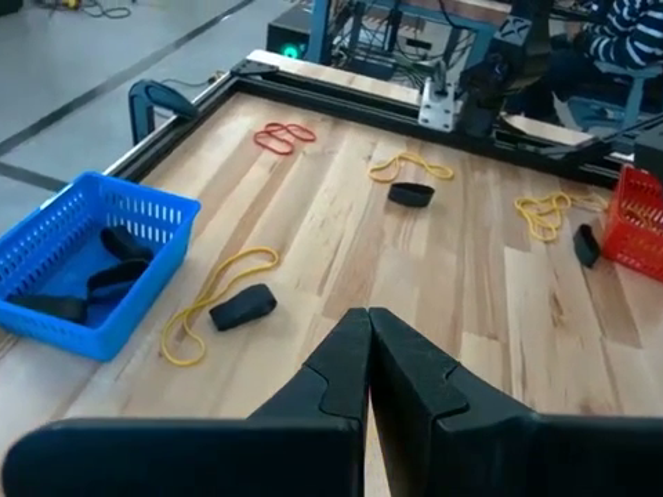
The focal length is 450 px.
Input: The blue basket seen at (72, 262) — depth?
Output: 38.6 cm or so.
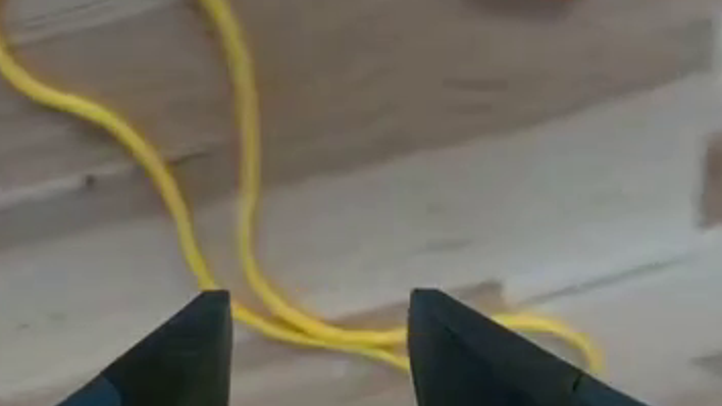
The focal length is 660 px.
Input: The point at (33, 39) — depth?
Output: 9.8 cm or so.
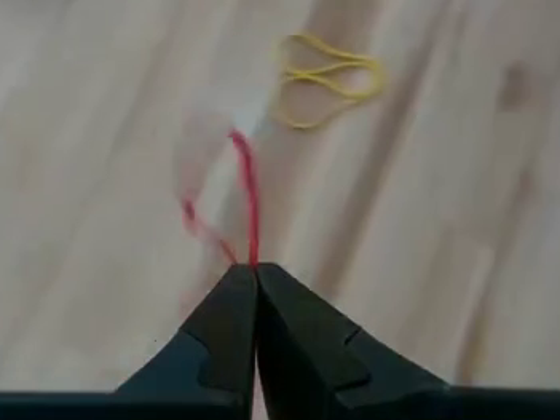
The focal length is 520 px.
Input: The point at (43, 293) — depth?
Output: 26.4 cm or so.
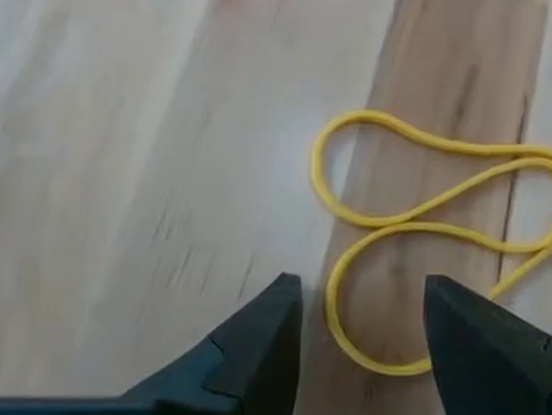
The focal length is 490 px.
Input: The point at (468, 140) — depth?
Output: 11.1 cm or so.
